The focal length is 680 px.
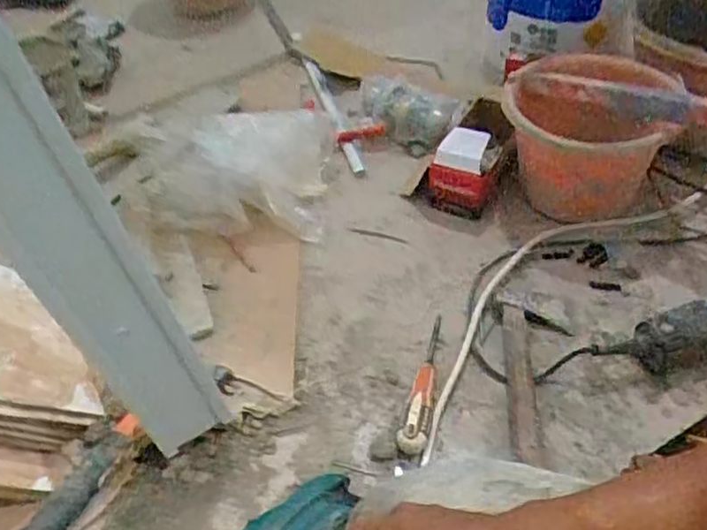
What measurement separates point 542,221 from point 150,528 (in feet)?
2.065

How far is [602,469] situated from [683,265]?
1.055ft

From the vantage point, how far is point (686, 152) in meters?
0.907

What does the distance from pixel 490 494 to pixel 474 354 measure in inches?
12.94

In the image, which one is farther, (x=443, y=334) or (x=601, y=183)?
(x=601, y=183)

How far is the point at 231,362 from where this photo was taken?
2.683 feet

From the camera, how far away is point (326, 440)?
2.475 ft

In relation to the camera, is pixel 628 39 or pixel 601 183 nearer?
pixel 601 183

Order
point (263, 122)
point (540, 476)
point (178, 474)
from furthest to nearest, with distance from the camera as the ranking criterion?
point (263, 122)
point (178, 474)
point (540, 476)

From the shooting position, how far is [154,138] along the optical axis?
0.903m

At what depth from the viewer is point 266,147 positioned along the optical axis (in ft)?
3.465

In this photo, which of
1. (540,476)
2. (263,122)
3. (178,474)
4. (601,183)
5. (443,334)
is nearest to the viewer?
(540,476)

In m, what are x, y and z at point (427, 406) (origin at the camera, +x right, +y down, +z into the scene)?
(0.080, 0.154, 0.736)

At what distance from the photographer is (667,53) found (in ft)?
2.550

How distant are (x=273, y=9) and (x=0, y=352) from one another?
783mm

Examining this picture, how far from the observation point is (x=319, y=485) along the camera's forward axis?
0.650 metres

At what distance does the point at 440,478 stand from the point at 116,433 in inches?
15.27

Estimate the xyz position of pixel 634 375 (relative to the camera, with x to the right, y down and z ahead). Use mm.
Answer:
(319, 126, 770)

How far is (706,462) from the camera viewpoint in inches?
15.18

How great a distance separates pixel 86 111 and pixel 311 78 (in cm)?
39.0

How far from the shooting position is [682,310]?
77.2cm

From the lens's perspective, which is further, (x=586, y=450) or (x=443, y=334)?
(x=443, y=334)

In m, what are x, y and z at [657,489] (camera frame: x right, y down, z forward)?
(0.175, 0.130, 0.391)
